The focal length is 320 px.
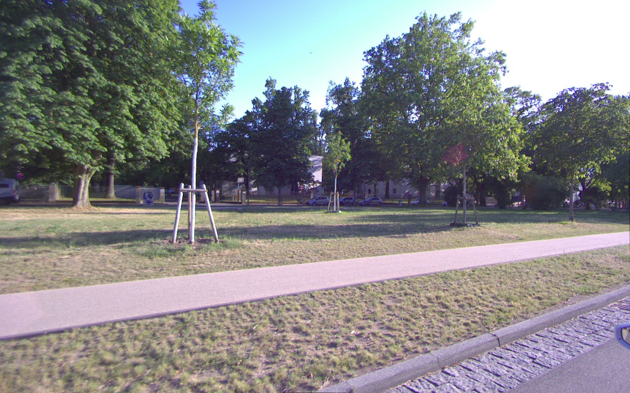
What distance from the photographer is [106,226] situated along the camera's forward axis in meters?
10.9

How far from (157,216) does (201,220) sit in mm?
2821

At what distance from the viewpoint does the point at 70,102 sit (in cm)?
1508

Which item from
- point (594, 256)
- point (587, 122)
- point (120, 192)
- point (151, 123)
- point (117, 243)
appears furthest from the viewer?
point (120, 192)

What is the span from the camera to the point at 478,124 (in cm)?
1310

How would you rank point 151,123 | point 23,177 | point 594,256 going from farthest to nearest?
1. point 23,177
2. point 151,123
3. point 594,256

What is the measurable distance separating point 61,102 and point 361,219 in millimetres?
15905

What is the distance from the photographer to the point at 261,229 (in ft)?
37.2

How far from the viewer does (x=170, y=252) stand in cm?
644

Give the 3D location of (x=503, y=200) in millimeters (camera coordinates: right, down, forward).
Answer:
(23442, 206, 40769)

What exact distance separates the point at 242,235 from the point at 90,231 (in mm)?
4572

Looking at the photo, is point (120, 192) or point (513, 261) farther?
point (120, 192)

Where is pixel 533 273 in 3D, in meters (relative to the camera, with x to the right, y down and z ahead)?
(4.20, 1.40, 6.27)

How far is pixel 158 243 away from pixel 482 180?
141 ft

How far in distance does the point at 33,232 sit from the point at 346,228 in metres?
9.33

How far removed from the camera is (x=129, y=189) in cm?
4626

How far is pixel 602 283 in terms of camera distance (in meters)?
5.86

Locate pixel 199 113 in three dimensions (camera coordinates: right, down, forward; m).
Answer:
(-2.79, -1.95, 7.67)

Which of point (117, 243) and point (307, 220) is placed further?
point (307, 220)

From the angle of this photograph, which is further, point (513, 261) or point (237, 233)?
point (237, 233)

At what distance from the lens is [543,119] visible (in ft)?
61.1

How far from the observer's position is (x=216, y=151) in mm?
53678

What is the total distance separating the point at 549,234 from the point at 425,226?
4745 millimetres
